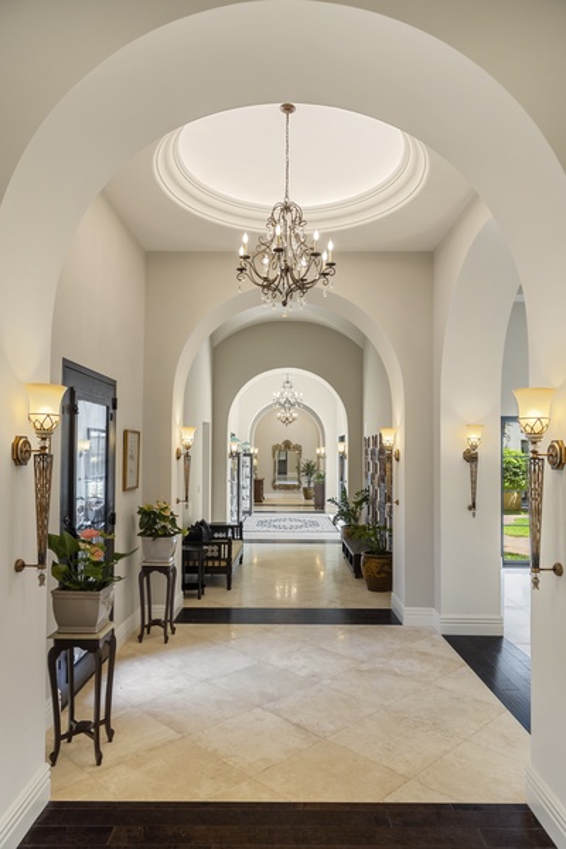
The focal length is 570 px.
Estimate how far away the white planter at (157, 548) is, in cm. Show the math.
Endpoints: (141, 549), (176, 549)
Real size ≈ 36.1 cm
Apparent size = 176 − 141 = 35 px
Distance from the camera = focal length × real size ÷ apparent size = 570 × 36.1 ÷ 35 = 587.9 cm
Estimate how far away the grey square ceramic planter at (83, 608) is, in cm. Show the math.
Endpoints: (52, 608), (112, 608)
Real size ≈ 35.7 cm
Apparent size = 112 − 52 = 60 px
Distance from the camera = focal length × real size ÷ apparent size = 570 × 35.7 ÷ 60 = 339.1 cm
